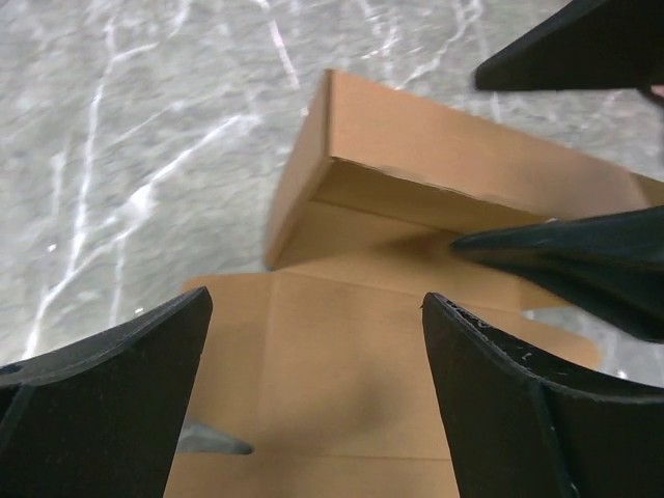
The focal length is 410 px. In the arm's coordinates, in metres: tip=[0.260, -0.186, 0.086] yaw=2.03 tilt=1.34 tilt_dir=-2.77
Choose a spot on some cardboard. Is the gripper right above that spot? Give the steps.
Cardboard: at (314, 374)
Going straight down, the gripper lands at: (267, 340)
Offset right in the picture ≈ 0.026 m
Offset up in the picture ≈ -0.014 m
Picture right, in the arm's axes = (cos(yaw), sin(yaw)) = (cos(2.03), sin(2.03)) = (-0.443, 0.896)
Picture up, in the arm's axes = (-sin(yaw), cos(yaw)) = (-0.896, -0.443)
Move = offset right × picture right + offset up × picture up = 0.026 × (-0.443, 0.896) + (-0.014) × (-0.896, -0.443) = (0.001, 0.029) m
Target = tip + move = (0.260, -0.186) + (0.001, 0.029) = (0.261, -0.157) m
Length of the move = √(0.001² + 0.029²) = 0.029 m
Lined up (within 0.02 m)? 0.029 ≥ 0.02, so no
